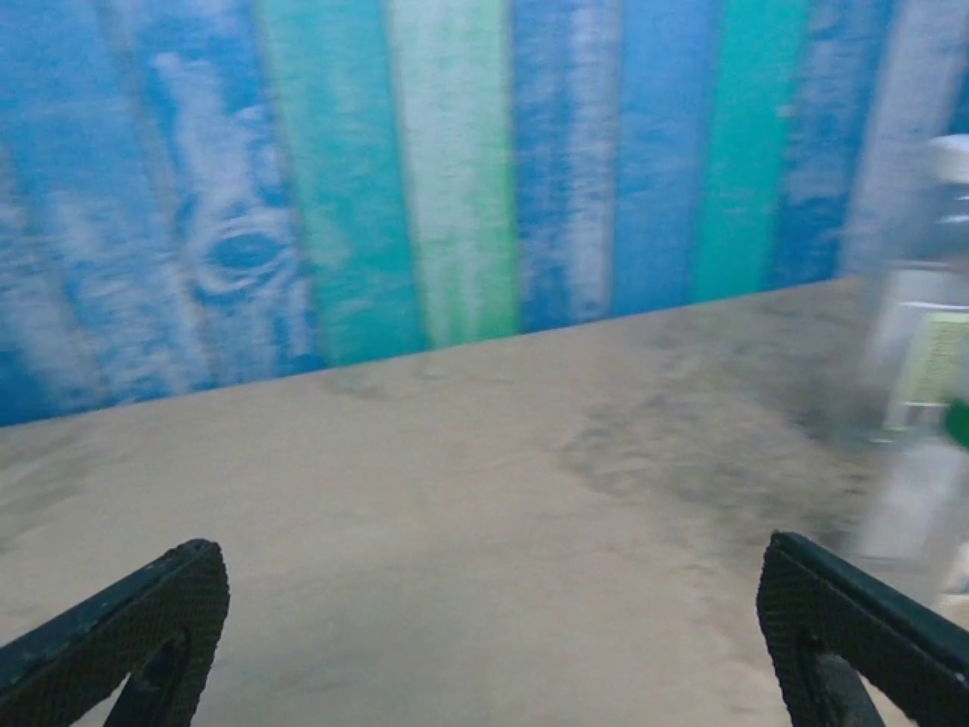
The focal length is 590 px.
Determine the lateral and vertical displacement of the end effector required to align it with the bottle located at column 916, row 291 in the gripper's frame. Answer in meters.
0.252 meters to the right; 0.046 meters down
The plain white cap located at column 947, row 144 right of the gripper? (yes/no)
Yes
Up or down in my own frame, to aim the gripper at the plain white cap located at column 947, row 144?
Up
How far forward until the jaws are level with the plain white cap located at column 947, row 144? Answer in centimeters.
About 25.4 centimeters
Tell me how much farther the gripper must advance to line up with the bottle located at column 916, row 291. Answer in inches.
About 10.2 inches
